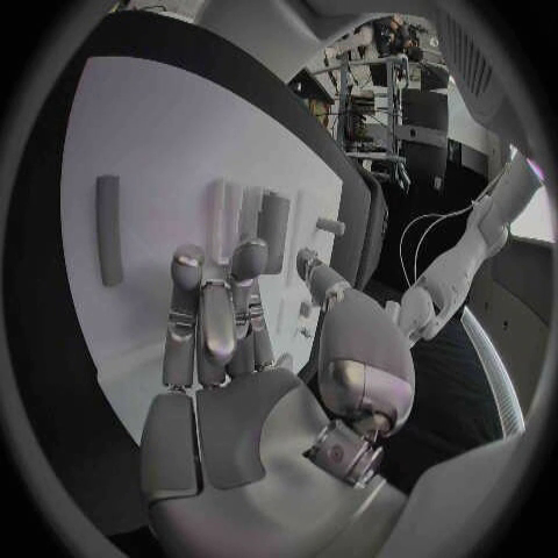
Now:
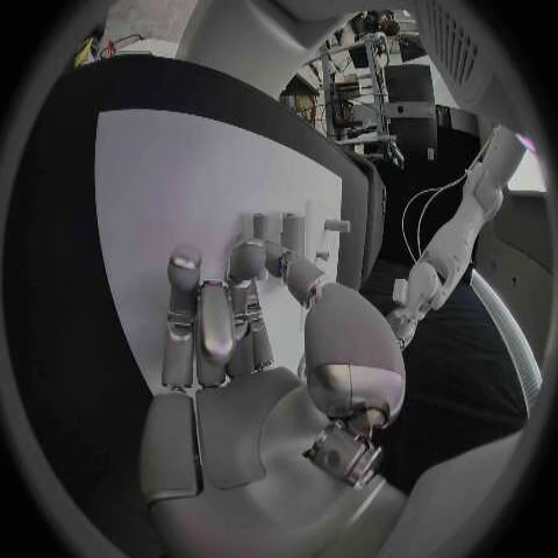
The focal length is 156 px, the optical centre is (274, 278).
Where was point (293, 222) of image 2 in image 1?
[275, 202]
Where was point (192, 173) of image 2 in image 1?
[168, 127]
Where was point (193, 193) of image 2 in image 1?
[165, 148]
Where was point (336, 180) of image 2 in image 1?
[336, 181]
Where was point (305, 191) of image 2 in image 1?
[298, 179]
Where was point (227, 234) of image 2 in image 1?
[197, 200]
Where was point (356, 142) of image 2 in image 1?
[364, 157]
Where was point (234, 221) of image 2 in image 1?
[207, 188]
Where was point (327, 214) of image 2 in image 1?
[321, 212]
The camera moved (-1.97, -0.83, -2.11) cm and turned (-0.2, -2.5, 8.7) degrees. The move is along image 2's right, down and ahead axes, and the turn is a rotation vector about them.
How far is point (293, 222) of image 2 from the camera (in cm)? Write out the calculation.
In image 1: (275, 202)
Lens distortion: too large to triangulate
Depth by eye ~ 15.0 cm
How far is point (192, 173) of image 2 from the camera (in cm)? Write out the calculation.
In image 1: (168, 127)
Lens distortion: too large to triangulate
Depth by eye ~ 9.6 cm
